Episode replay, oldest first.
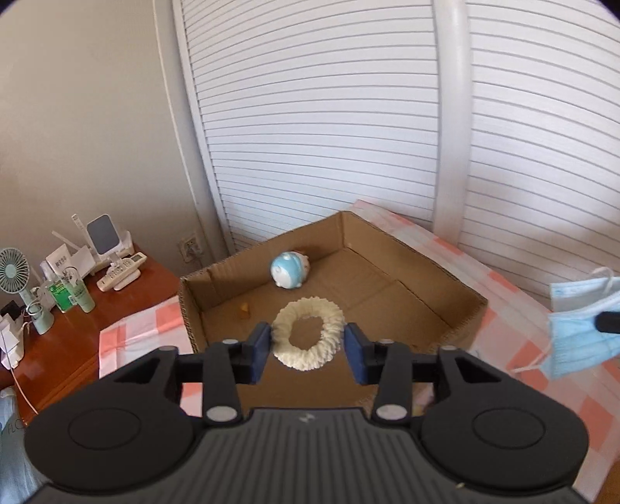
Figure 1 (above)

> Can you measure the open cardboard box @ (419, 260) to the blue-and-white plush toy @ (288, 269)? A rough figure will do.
Roughly 16 cm.
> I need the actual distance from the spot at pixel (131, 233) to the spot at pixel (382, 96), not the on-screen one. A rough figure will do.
Roughly 80 cm.
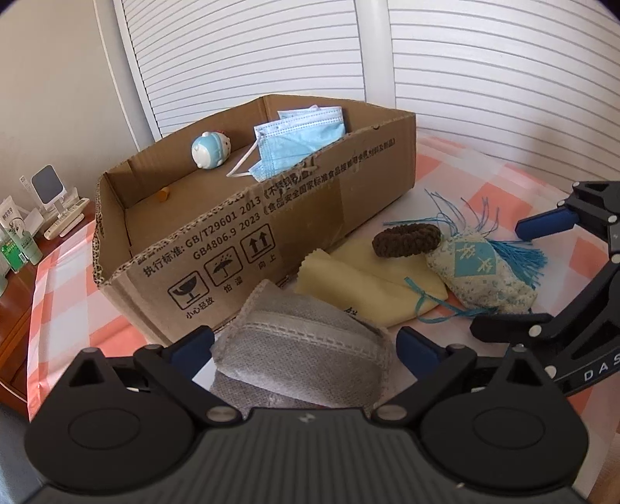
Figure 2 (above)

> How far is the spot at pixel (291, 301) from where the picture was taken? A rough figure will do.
Roughly 15 cm.
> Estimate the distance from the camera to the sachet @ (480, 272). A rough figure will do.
Roughly 16 cm.
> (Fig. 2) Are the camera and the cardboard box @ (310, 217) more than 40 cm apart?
Nope.
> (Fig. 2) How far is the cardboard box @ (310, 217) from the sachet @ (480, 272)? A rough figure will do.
Roughly 11 cm.
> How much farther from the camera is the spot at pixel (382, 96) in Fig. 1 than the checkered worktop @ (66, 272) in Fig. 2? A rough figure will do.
17 cm.
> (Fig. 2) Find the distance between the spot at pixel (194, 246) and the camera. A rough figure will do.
Roughly 14 cm.
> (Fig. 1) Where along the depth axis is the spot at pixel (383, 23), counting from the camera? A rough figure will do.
Roughly 35 cm.
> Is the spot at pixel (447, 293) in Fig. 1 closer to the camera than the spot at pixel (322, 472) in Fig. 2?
Nope.
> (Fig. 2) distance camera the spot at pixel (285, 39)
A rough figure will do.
Roughly 43 cm.
